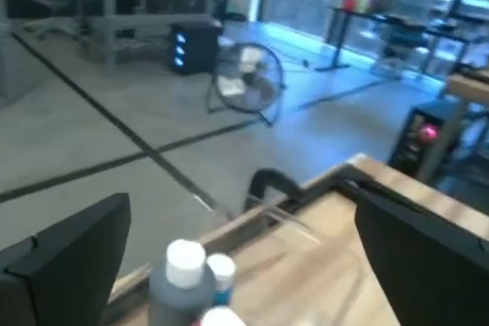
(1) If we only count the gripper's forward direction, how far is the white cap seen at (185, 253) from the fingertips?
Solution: Along the gripper's pointing direction, the white cap seen at (185, 253) lies ahead of the fingertips by 10.7 cm.
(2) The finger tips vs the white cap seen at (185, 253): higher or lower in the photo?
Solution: The finger tips are higher in the photo.
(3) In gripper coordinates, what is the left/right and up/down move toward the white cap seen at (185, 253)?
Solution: To center the white cap seen at (185, 253) on the tool axis, the gripper moves 3.4 cm to the left and 10.1 cm down.
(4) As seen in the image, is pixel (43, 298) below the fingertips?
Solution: Yes.
